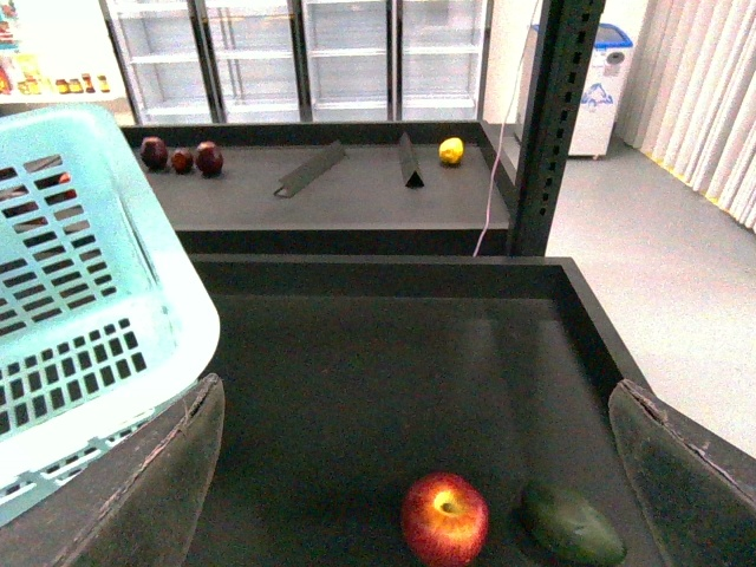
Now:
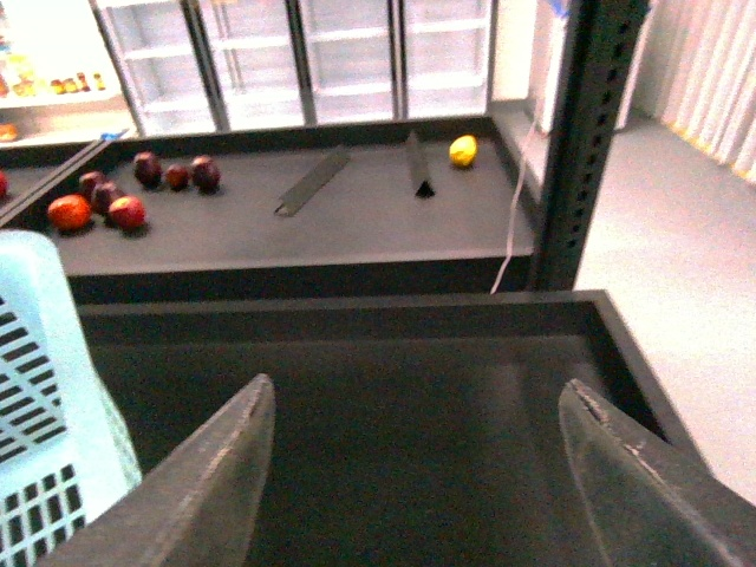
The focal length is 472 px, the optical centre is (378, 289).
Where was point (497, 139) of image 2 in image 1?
[484, 144]
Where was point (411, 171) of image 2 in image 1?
[403, 166]
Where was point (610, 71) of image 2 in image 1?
[577, 54]
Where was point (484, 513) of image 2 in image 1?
[458, 430]
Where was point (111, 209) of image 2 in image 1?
hidden
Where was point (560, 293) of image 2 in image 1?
[531, 258]
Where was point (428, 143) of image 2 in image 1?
[419, 145]
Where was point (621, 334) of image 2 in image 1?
[586, 291]
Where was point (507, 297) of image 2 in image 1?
[485, 259]
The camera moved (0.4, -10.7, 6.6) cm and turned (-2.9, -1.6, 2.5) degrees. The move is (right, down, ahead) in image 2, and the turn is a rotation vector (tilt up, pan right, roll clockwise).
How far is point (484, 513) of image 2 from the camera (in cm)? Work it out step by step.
In image 1: (458, 430)
Lens distortion: small
Without the rotation = (458, 430) rotated by (2.9, 1.6, -2.5) degrees = (476, 401)
Disparity in y = 401 - 513 = -112 px
Pixels from centre = 401 - 289 = 112 px
Depth = (focal length * move down - pixels from centre * move ahead) / disparity = (472 * (-10.7) - 112 * 6.6) / (-112) = (-5050.4 - 739.2) / (-112) = -5789.6 / (-112) = 51.7 cm
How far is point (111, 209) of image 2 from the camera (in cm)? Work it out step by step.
In image 1: hidden, so can't triangulate
Depth by eye: about 106.9 cm
